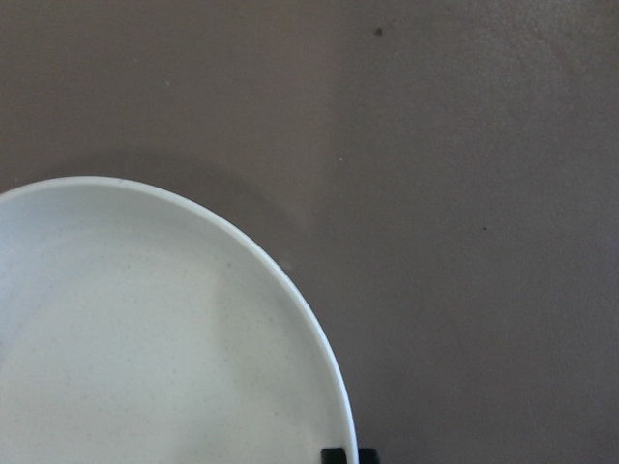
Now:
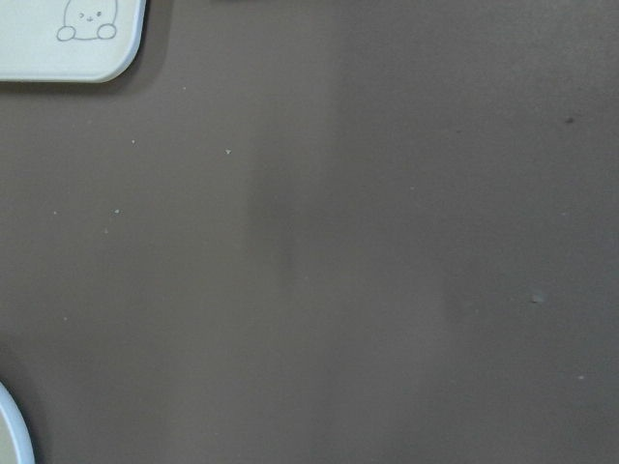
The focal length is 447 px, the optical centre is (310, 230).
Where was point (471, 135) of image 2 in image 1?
[254, 25]
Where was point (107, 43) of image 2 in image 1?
out of view
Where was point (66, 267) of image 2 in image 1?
out of view
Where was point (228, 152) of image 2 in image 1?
out of view
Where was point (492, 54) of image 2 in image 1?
out of view
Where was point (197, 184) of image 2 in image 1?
out of view
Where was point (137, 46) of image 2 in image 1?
out of view
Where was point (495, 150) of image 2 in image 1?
[279, 52]
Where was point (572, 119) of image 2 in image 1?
[381, 29]
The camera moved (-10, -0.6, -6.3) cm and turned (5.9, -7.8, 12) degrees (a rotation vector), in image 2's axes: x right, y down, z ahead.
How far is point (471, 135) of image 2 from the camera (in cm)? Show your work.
In image 1: (254, 25)
Lens distortion: small
Without the rotation = (254, 25) rotated by (-5.9, 7.8, -12) degrees = (281, 89)
Disparity in x = 281 − 471 = -190 px
Pixels from centre = 281 − 310 = -29 px
Depth = (focal length × move right − pixels from centre × move ahead) ÷ disparity = (447 × (-10) − (-29) × (-6.3)) ÷ (-190) = (-4470 − 182.7) ÷ (-190) = -4652.7 ÷ (-190) = 24.5 cm
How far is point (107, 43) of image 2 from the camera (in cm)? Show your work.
In image 1: out of view, so can't triangulate
Depth by eye ≈ 33.6 cm
